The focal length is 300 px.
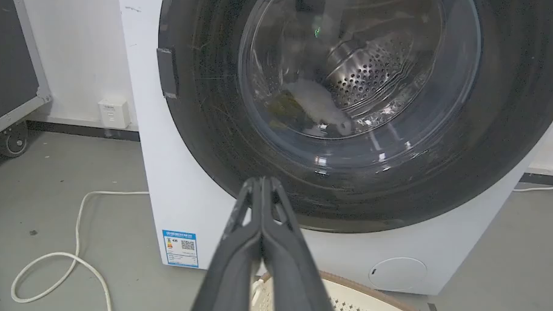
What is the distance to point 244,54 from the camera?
40.8 cm

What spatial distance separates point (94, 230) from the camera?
74.1cm

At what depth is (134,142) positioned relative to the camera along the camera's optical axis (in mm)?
1118

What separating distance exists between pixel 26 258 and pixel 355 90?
80.5cm

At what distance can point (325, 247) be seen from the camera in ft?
1.874

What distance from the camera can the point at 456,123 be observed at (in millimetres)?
401

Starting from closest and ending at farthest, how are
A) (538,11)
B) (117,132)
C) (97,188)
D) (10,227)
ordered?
(538,11) < (10,227) < (97,188) < (117,132)

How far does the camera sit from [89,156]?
1025 mm

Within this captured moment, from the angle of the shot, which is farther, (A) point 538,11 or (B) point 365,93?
(B) point 365,93

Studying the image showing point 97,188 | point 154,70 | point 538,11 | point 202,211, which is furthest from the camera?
point 97,188

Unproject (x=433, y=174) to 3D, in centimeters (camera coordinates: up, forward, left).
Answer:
(-2.8, 42.4, -22.1)

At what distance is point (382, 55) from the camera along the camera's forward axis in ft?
1.356

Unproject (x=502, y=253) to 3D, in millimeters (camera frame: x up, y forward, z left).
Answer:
(-266, 801, -616)

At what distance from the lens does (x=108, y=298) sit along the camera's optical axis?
58.5 cm

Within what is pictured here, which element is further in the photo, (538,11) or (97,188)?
(97,188)

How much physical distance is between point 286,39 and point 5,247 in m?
0.817

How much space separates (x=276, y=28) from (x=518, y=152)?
353 millimetres

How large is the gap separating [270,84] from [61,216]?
719 mm

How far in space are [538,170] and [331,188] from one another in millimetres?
1070

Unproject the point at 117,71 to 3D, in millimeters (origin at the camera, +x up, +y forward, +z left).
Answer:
(285, 994, 540)

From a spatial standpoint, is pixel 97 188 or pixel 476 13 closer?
pixel 476 13

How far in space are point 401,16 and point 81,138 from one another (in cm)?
118.2

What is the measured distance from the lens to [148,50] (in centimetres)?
39.0
